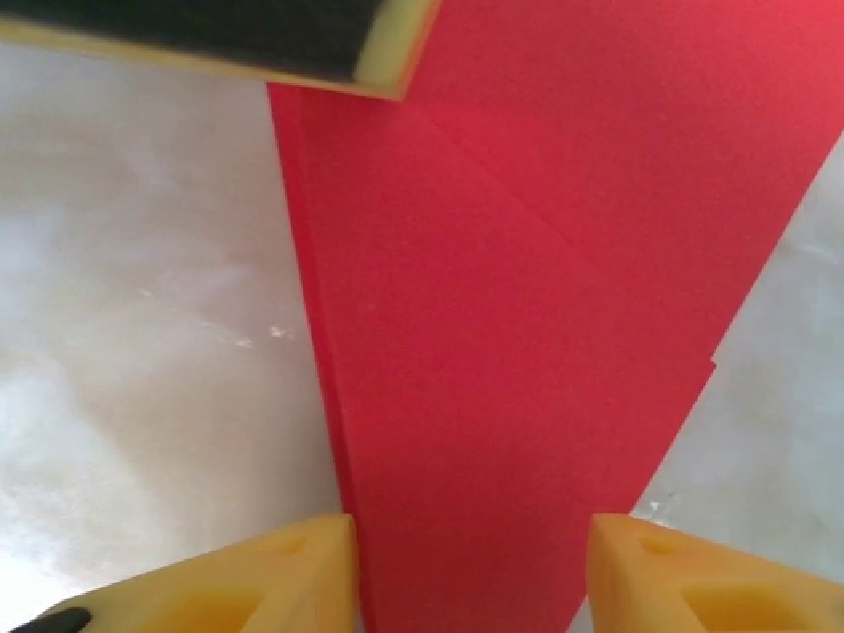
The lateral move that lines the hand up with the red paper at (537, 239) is 0.010 meters right.
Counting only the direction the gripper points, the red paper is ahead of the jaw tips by 0.031 meters.
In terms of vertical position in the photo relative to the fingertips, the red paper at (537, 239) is further up.
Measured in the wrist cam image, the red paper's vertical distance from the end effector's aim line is 0.037 meters up.
